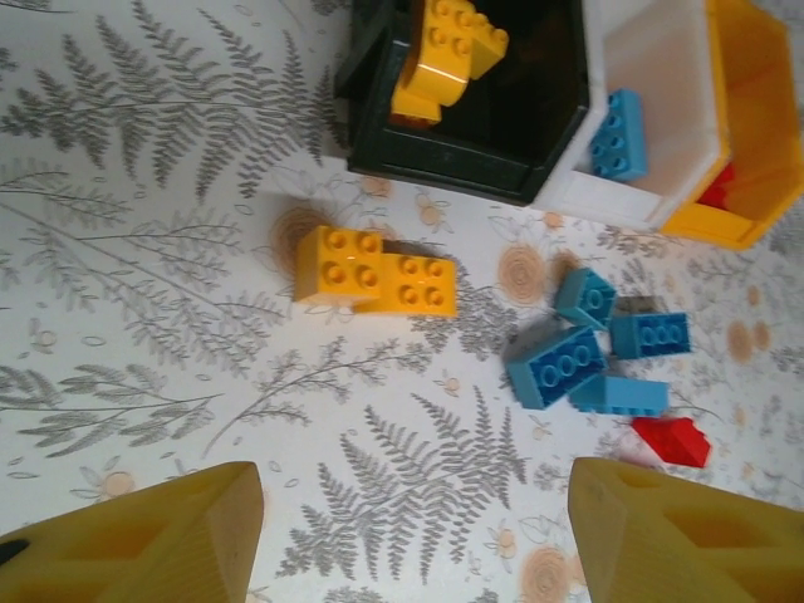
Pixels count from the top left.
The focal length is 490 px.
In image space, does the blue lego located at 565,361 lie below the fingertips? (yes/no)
No.
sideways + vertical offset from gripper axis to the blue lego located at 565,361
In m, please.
right 0.100 / down 0.099
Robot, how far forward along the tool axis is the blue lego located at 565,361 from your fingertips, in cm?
19.6
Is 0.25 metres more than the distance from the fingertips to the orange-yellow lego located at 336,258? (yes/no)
Yes.
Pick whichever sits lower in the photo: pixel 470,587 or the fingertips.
Pixel 470,587.
